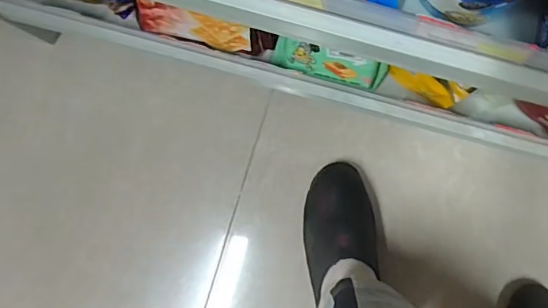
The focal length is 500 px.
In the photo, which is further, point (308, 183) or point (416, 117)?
point (308, 183)

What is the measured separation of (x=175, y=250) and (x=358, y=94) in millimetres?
339

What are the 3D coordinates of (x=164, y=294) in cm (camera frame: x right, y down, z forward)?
(-13.5, 18.1, 73.3)

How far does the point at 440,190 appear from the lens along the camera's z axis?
67.0 centimetres

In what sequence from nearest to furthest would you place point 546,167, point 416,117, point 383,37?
point 383,37 < point 416,117 < point 546,167

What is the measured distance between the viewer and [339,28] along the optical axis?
304mm

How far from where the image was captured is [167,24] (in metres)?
0.571

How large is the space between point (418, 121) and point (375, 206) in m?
0.170

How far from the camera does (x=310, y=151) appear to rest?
0.694 meters

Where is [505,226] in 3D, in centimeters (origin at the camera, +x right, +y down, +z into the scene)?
(31.8, 10.3, 65.0)

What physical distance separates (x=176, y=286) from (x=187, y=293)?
17mm

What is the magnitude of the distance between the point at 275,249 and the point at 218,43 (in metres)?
0.295

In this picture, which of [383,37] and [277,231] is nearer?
[383,37]

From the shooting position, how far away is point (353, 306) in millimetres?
481

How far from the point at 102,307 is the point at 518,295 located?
55.0cm

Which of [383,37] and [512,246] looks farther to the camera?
[512,246]

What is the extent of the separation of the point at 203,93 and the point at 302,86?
173 mm

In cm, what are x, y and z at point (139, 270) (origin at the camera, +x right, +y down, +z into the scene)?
(-16.8, 15.0, 74.0)

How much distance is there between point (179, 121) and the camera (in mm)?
715

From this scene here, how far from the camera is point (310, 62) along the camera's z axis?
0.545 metres

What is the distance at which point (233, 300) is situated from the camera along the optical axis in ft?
2.354

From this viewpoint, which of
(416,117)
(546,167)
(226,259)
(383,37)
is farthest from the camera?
(226,259)

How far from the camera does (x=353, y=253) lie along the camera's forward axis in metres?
0.615
